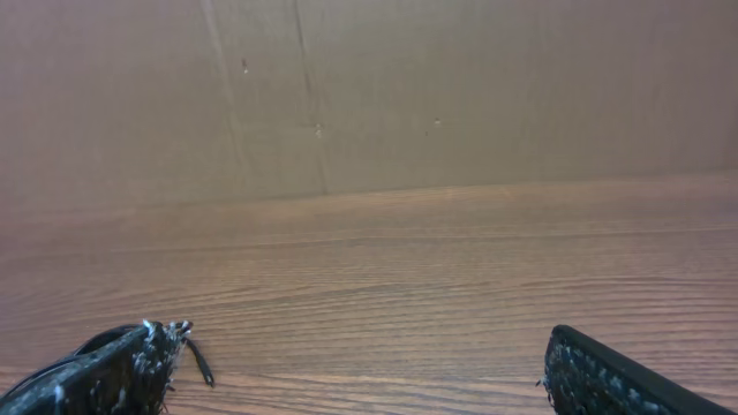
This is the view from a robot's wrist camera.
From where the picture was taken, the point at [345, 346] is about 33.8 centimetres away.
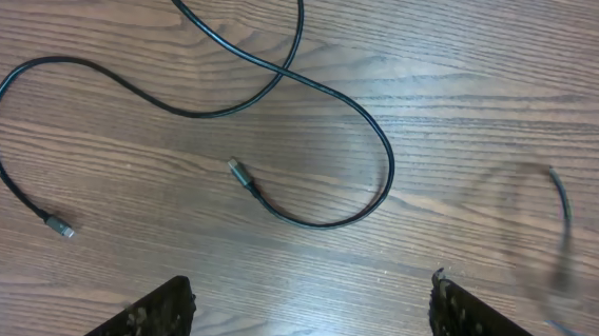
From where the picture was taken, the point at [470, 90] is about 30.7 centimetres away.
